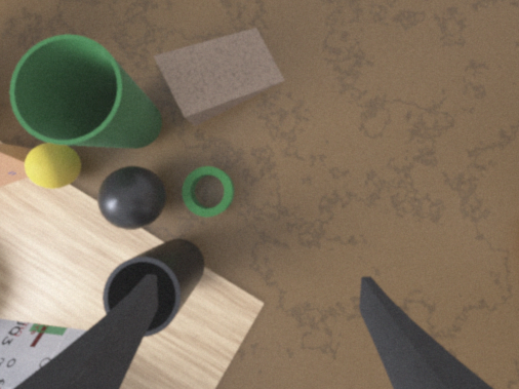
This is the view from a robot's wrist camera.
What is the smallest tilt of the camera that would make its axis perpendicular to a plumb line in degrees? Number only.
88
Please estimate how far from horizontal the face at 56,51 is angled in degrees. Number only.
84
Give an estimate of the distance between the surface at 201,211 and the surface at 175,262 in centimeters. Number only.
6.3
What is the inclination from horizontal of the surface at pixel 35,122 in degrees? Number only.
84
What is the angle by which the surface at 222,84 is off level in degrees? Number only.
21
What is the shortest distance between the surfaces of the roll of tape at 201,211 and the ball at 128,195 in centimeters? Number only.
1.4
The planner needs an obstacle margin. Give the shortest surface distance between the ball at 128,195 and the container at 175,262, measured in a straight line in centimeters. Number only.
2.0
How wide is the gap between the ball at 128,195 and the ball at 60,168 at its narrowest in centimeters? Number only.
3.3
